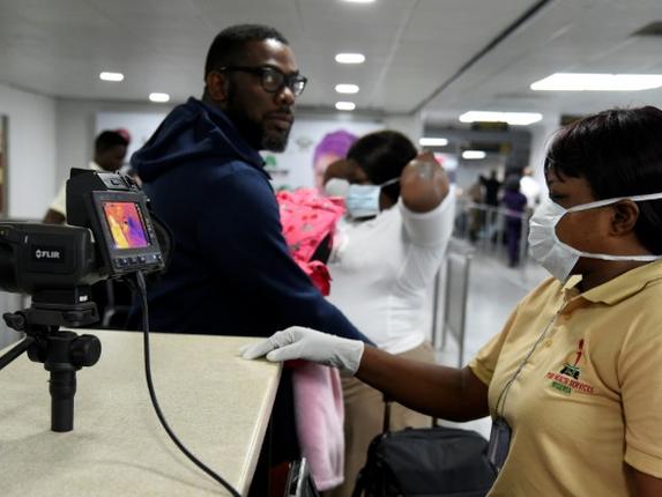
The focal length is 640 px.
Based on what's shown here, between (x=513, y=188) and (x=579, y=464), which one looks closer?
(x=579, y=464)

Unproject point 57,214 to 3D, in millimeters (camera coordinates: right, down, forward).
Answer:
(-1780, -222, 4150)

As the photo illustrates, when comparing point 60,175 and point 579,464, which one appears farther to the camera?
point 60,175

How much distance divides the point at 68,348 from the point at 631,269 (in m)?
0.96

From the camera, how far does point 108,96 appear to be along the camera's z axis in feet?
34.7

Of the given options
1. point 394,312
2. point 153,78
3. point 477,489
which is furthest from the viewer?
point 153,78

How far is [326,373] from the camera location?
149 cm

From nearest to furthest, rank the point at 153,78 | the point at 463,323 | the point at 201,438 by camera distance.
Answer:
the point at 201,438, the point at 463,323, the point at 153,78

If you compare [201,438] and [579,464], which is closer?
[201,438]

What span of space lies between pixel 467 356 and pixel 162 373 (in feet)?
15.9

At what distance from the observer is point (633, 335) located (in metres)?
1.04

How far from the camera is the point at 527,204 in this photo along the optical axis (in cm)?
1229

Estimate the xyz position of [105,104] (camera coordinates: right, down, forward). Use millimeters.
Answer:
(-3935, -2512, 11156)

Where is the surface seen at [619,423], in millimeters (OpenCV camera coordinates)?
(470, 285, 1046)

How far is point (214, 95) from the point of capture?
5.38 ft

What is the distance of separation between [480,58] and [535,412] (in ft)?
18.8

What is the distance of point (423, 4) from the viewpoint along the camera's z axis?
14.5ft

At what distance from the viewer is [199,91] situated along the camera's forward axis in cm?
927

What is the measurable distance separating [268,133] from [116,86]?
832cm

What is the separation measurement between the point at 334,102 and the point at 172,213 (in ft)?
31.1

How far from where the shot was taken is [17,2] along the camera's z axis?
15.2 feet

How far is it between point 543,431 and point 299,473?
17.3 inches

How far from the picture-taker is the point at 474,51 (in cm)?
612
